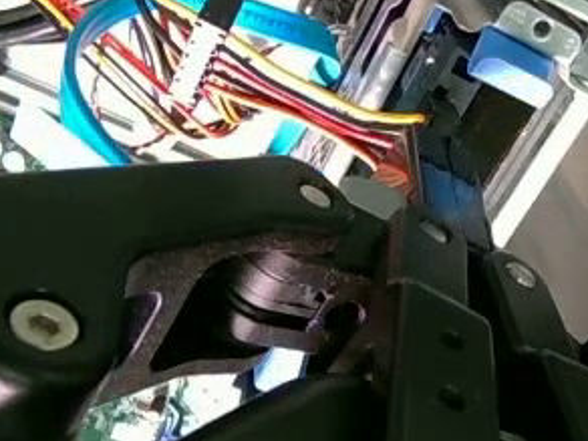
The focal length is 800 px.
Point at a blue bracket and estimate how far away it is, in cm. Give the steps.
Location: (500, 55)
Edges: (474, 47), (552, 90)
Apparent span = √((552 − 474)² + (90 − 47)²) = 89 px
True span ≈ 1.7 cm
Distance = focal length × true span / apparent span = 800 × 1.7 / 89 = 15.3 cm
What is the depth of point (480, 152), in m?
0.169
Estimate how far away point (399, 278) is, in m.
0.104
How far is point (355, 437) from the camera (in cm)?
8.3
